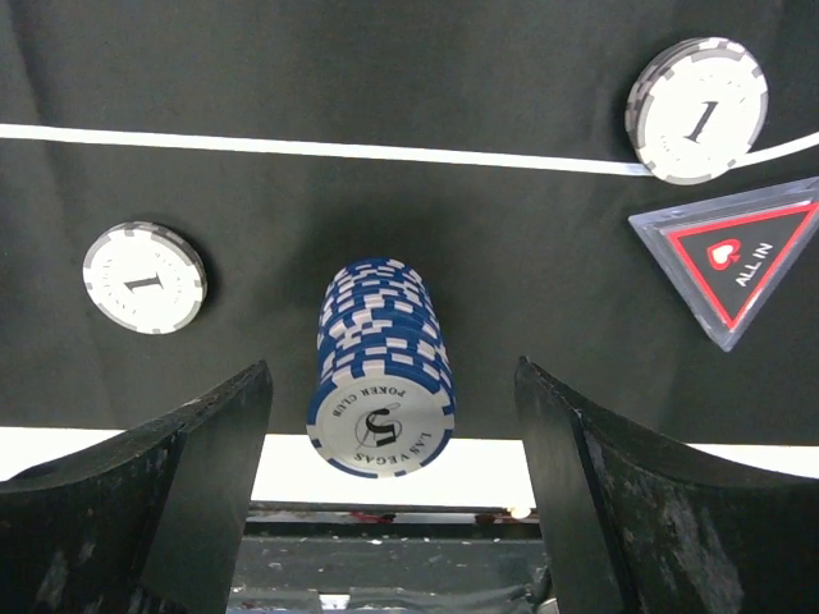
How wide is the white chip @ 143,275, for grasping purposes? Tell me briefly. The white chip @ 143,275: about 1.6 inches.
How far apart, point to point, are the white chip @ 143,275 and the dark red triangular marker @ 726,250? Tell me briefly. About 8.1 inches apart.
